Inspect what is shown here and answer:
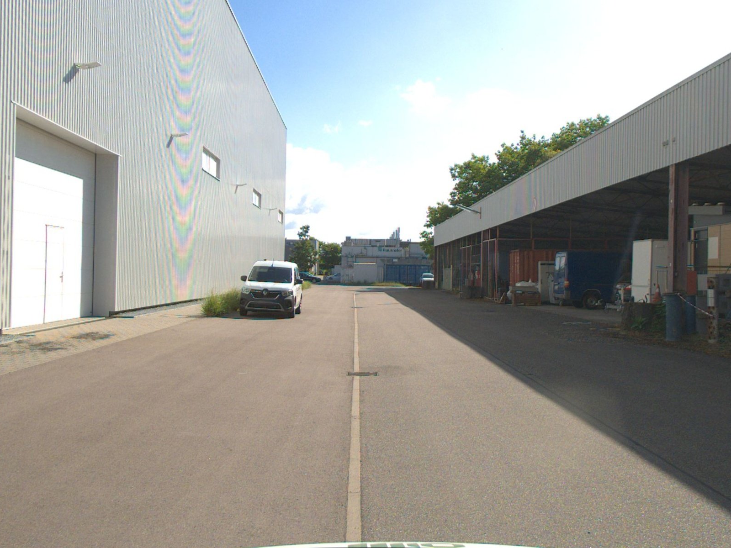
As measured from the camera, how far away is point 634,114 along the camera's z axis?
1995 centimetres

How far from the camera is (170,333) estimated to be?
17.1 meters

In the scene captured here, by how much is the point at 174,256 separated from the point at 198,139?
20.3 feet

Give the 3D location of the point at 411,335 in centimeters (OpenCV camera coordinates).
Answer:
(115, 147, 1841)

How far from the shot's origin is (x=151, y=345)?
1430 cm

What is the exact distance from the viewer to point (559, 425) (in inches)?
293

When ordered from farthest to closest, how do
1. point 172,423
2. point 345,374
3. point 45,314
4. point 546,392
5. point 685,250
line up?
1. point 685,250
2. point 45,314
3. point 345,374
4. point 546,392
5. point 172,423

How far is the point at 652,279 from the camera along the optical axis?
21481 millimetres

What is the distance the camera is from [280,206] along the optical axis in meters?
66.7

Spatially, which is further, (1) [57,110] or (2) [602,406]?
(1) [57,110]

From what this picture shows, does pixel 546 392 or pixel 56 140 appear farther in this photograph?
pixel 56 140

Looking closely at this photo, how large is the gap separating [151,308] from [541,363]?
54.5ft

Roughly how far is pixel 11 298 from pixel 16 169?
309cm

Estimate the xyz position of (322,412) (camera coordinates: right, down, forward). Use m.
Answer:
(-0.48, 1.49, 8.34)

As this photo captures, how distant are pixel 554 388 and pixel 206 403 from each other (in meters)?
4.50

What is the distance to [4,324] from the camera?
14.3 metres

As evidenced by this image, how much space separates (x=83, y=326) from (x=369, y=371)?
8.55m

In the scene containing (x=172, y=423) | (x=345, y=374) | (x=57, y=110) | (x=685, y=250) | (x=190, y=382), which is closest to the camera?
(x=172, y=423)

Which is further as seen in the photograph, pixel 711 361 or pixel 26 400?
pixel 711 361

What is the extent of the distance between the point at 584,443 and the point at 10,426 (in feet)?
17.4

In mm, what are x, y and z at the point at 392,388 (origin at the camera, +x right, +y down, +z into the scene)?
(370, 1494, 10120)

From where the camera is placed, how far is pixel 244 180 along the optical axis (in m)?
44.3

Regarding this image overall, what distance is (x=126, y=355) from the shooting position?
12.5 m
